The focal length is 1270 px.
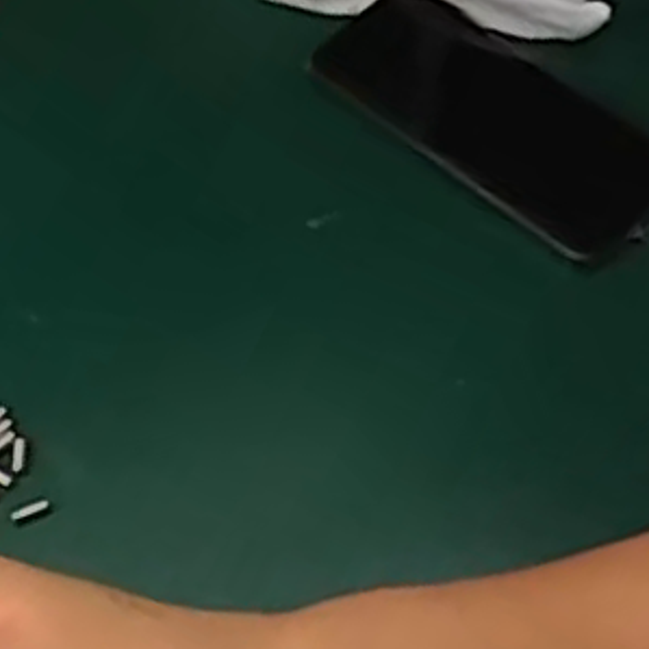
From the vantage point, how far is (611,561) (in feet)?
1.180

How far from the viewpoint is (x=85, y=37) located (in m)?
0.597

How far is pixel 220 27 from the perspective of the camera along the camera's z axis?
0.594 meters

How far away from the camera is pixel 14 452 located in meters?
0.462

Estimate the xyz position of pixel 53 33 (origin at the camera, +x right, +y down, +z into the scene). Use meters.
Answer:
(-0.128, -0.137, 0.597)

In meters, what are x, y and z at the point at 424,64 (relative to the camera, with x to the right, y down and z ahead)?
(0.048, -0.126, 0.617)

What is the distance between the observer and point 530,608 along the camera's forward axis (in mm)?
337

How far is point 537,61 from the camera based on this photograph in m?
0.585

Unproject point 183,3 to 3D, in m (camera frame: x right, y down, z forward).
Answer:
(-0.067, -0.152, 0.601)

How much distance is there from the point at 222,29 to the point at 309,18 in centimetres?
4.1

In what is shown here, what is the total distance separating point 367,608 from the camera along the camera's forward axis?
323 mm

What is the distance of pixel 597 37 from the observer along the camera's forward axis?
1.909 ft

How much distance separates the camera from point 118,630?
28.2 centimetres
